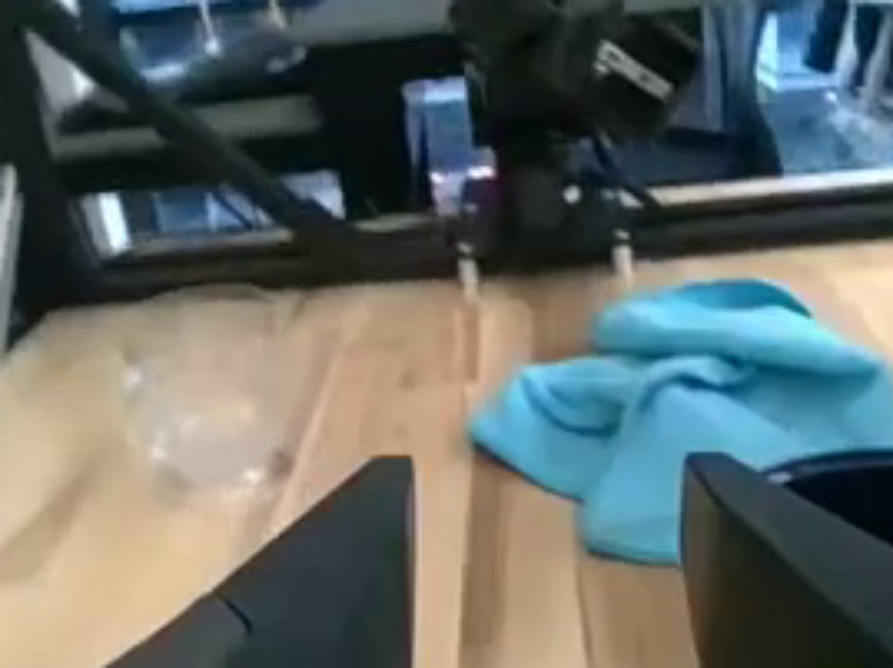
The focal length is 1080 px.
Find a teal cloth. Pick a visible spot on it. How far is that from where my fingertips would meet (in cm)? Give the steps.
Where the fingertips would meet: pixel (563, 498), depth ≈ 10.9 cm
Teal cloth: pixel (722, 377), depth ≈ 51.5 cm
Ahead = object depth - fingertip depth = 51.5 - 10.9 = 40.6 cm
Right of the fingertips ≈ 11.6 cm
Down from the fingertips ≈ 1.1 cm
Distance = √(ahead² + right² + down²) = √(40.6² + 11.6² + 1.1²) = 42.2 cm
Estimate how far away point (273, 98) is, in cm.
120.1
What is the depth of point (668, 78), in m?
0.594
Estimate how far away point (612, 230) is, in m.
0.763
